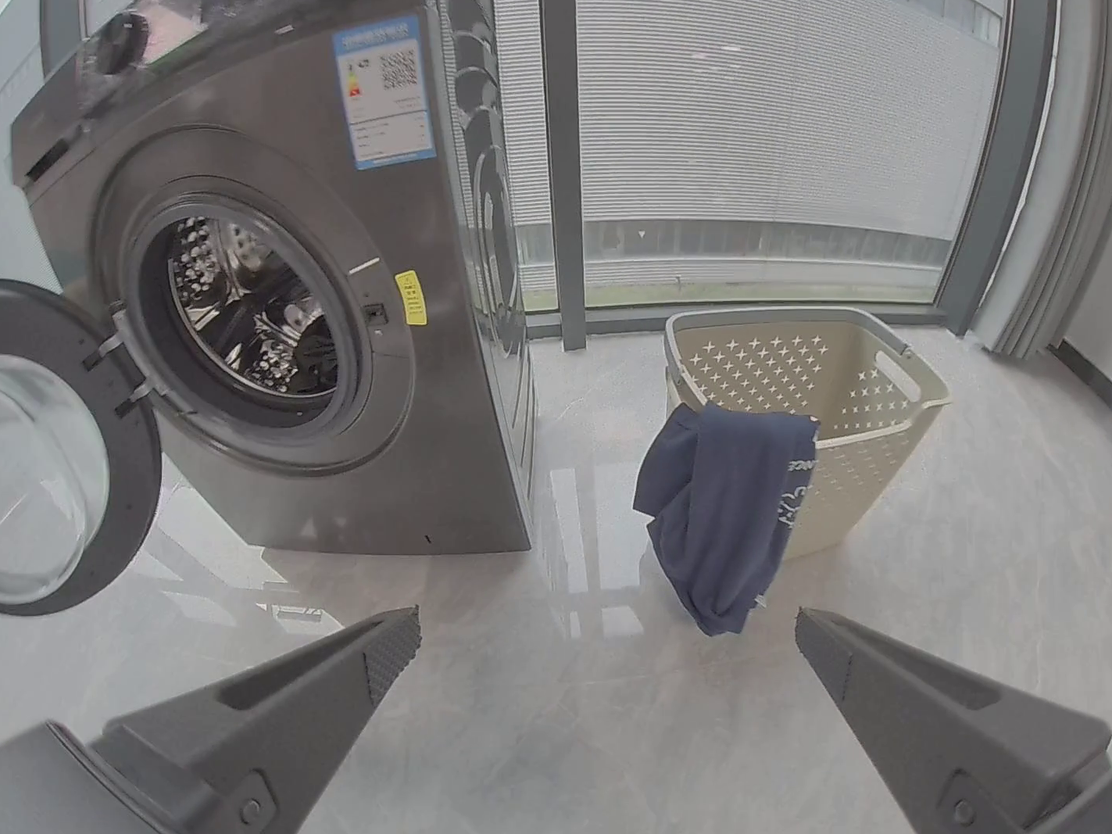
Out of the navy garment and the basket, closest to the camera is the navy garment.
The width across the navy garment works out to 0.204 meters.
